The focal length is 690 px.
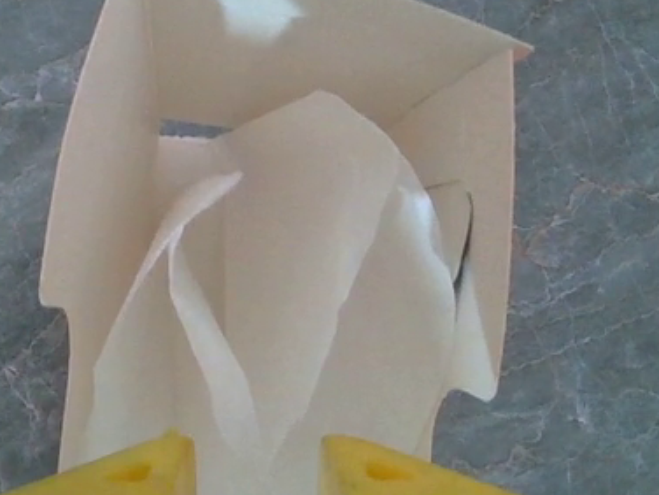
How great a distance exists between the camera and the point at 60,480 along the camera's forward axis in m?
0.07

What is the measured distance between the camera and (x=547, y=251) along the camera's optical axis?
25.2cm

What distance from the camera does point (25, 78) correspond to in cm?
19.0

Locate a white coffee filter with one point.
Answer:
[304, 234]

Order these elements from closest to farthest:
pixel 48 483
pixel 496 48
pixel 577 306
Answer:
pixel 48 483, pixel 496 48, pixel 577 306

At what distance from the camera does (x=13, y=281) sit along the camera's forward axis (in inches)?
7.41

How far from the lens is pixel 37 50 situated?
7.52 inches

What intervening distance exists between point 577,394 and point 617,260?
5.1 cm

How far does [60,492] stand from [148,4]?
0.07 m

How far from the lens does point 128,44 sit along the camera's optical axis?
8.9cm

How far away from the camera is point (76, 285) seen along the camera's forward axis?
0.09 metres

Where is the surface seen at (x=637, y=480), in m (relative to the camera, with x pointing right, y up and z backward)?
(0.110, -0.083, -0.263)

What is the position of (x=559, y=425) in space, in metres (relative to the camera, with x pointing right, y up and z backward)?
(0.080, -0.062, -0.252)

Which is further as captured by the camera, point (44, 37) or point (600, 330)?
point (600, 330)

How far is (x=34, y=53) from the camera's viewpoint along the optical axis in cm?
19.1

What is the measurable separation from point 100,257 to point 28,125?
112 millimetres

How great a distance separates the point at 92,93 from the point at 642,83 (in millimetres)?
241

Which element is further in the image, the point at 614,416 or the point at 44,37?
the point at 614,416
